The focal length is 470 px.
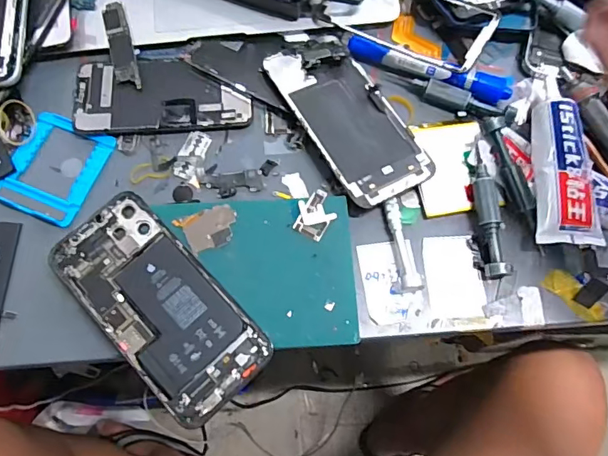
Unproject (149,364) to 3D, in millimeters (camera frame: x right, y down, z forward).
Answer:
(-102, 90, 308)

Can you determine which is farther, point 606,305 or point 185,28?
point 185,28

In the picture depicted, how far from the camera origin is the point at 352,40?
0.407 meters

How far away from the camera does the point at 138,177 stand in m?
0.367

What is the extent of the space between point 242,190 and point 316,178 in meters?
0.059

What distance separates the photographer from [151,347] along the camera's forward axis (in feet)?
1.019

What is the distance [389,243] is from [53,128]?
0.936 ft

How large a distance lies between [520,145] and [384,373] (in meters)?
0.759

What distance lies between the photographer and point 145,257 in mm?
326

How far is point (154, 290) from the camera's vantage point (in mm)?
318

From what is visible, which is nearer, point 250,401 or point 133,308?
point 133,308

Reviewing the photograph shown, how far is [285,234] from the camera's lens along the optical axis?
343 mm

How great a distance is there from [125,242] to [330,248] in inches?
5.77

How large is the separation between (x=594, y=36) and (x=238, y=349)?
289mm

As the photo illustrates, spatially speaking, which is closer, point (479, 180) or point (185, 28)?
point (479, 180)

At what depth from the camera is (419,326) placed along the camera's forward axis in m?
0.344

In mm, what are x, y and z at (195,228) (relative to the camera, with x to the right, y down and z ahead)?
(-79, 1, 341)

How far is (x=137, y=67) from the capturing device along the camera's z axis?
15.41 inches

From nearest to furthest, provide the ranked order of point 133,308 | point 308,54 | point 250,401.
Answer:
1. point 133,308
2. point 308,54
3. point 250,401

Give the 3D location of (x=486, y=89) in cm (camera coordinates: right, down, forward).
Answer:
(14.6, -11.1, 39.0)

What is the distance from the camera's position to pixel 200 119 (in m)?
0.381

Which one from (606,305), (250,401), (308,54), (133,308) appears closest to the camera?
(133,308)

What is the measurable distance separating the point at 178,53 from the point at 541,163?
305 mm
